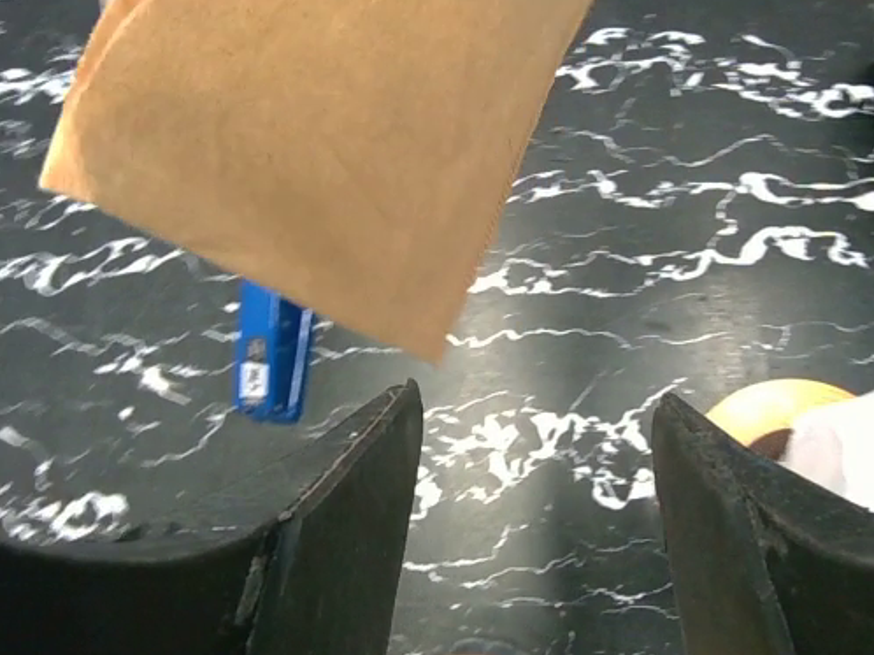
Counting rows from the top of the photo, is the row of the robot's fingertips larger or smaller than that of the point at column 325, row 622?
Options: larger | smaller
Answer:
smaller
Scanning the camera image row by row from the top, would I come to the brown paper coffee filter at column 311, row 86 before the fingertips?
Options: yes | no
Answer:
yes
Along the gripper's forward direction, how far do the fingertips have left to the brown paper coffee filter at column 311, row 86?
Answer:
1.5 centimeters
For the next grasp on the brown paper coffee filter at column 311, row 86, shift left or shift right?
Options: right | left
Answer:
left
